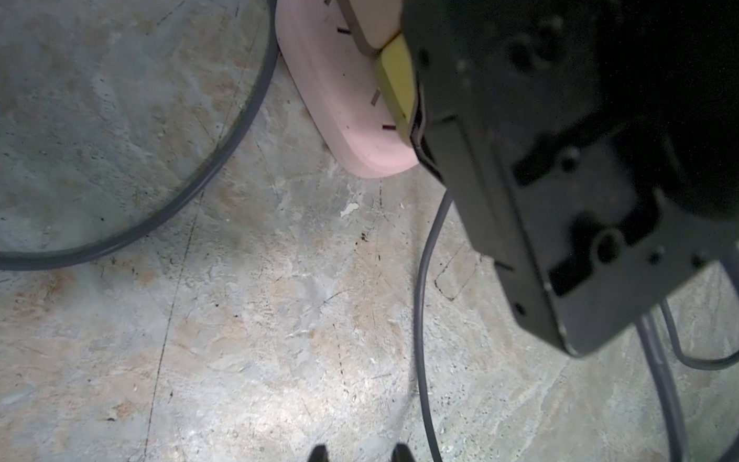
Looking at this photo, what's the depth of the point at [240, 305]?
175 millimetres.

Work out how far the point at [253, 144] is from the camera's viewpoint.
176 millimetres.

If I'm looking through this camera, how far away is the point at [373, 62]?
155 millimetres.

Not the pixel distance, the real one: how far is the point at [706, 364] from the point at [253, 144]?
410 millimetres.

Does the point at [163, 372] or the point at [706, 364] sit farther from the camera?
The point at [706, 364].

